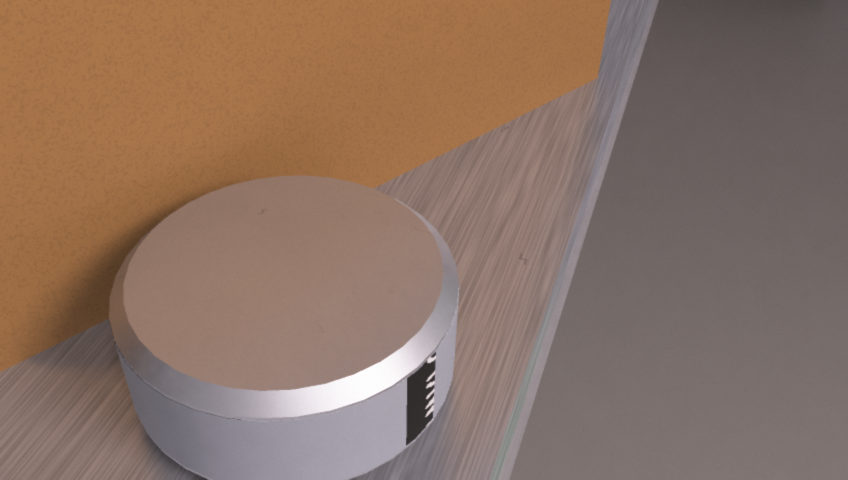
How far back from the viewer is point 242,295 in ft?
0.671

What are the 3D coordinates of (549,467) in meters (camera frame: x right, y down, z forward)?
(0.158, 0.287, 1.094)

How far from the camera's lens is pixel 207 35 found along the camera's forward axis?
0.221 meters

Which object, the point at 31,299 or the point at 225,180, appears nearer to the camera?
the point at 31,299

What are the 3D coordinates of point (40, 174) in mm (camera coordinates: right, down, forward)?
(-92, -16, 209)

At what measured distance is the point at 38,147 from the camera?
8.08 inches

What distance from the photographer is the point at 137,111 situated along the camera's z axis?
0.716ft

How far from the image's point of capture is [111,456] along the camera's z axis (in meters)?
0.211

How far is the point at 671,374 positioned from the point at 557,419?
18.8 centimetres

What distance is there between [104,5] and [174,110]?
3.5 centimetres

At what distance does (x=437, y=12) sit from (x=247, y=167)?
0.078m

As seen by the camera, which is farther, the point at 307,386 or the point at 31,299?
the point at 31,299

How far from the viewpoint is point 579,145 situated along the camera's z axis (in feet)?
1.045

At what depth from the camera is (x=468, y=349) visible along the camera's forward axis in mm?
240

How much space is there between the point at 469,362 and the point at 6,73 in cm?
13.4

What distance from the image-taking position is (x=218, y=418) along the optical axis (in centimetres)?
18.4

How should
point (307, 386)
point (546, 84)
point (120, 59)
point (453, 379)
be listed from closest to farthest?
point (307, 386)
point (120, 59)
point (453, 379)
point (546, 84)
